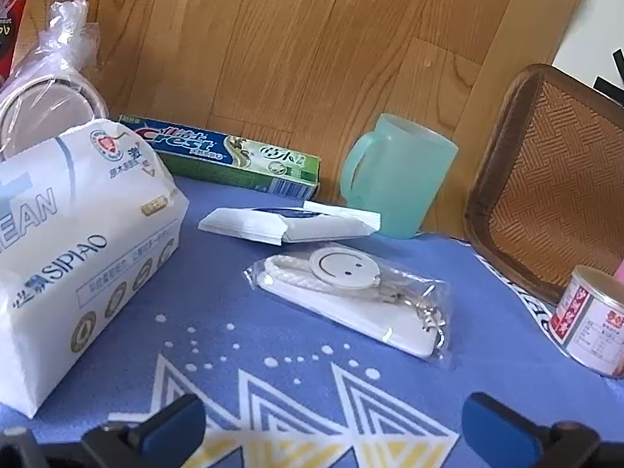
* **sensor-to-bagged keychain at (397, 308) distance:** 258 mm.
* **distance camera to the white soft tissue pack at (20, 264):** 122 mm.
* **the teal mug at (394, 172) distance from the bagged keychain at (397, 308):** 162 mm.
